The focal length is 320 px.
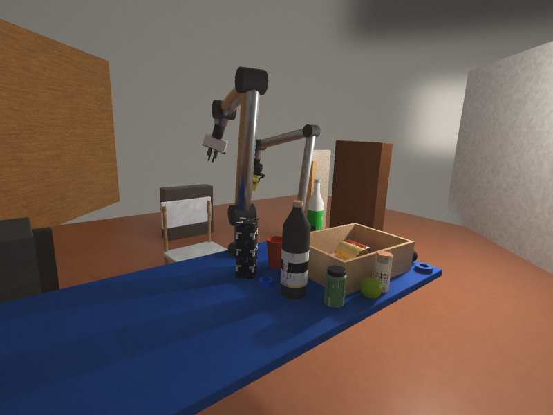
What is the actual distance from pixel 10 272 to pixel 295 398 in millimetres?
1433

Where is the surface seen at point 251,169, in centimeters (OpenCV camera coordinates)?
(-10.0, -15.2, 125.8)

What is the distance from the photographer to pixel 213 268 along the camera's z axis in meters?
1.22

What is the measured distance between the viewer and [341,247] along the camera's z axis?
1.23 meters

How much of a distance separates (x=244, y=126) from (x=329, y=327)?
759 mm

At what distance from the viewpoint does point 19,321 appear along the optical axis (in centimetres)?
85.1

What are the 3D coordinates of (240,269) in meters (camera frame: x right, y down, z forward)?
(-0.130, 0.222, 1.139)

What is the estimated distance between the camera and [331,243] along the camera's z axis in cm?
139.2

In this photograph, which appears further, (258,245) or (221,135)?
(221,135)

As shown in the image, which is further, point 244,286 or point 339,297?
point 244,286

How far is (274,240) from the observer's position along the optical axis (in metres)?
1.27

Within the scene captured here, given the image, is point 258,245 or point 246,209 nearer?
point 246,209

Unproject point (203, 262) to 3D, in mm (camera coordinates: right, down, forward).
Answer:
(-292, 220, 1272)

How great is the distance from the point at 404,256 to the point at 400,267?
4.3 centimetres

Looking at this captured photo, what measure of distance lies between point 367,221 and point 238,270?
1.98 metres

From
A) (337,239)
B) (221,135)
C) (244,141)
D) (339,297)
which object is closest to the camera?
(339,297)

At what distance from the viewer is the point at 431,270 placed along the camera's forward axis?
124.4 cm

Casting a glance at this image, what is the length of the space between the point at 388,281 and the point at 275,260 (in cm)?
41.3

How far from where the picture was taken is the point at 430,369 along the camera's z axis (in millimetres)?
1954

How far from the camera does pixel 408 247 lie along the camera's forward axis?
1.22 meters

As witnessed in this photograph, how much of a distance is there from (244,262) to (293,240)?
251 millimetres

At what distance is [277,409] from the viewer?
5.368 feet

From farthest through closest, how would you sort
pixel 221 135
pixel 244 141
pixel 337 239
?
1. pixel 221 135
2. pixel 337 239
3. pixel 244 141
